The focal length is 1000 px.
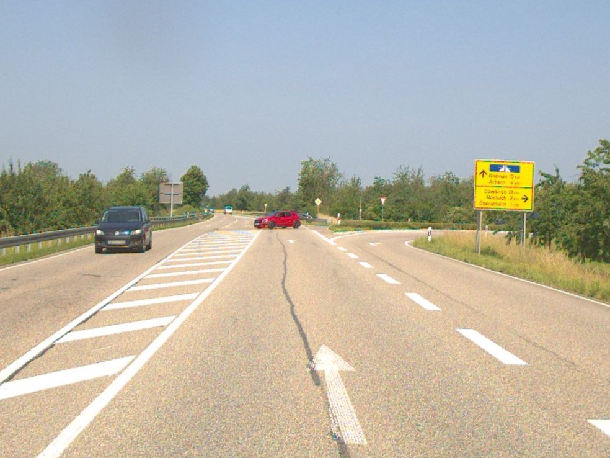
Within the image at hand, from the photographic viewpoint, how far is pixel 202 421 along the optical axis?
763cm

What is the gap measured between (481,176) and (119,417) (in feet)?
104

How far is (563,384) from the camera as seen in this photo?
9618 millimetres

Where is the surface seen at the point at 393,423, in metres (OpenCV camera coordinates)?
(0.68, 1.41, 7.66)

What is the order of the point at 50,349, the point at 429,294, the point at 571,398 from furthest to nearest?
1. the point at 429,294
2. the point at 50,349
3. the point at 571,398

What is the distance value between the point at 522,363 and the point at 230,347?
334cm

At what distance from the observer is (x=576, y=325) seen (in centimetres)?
1543

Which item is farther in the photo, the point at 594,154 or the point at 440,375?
the point at 594,154

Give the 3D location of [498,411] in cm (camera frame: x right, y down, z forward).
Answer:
(160, 143, 825)

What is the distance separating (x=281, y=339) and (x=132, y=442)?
580 cm

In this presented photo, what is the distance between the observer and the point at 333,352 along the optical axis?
37.8 ft

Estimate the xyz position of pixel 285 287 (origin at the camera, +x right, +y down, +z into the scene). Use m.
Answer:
(-0.41, 1.20, 21.53)

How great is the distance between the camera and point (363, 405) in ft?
27.2

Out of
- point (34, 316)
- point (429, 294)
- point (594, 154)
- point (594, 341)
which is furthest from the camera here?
point (594, 154)

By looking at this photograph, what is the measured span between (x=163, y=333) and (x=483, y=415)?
6.07m

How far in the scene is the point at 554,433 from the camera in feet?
24.3

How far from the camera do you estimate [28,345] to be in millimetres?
11832

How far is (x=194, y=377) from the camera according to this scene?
9.67 m

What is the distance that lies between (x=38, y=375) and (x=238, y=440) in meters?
3.38

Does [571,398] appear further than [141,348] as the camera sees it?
No

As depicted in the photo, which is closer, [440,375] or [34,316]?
[440,375]

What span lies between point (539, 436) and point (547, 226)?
49.0m

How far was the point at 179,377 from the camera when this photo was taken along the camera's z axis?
31.8 ft
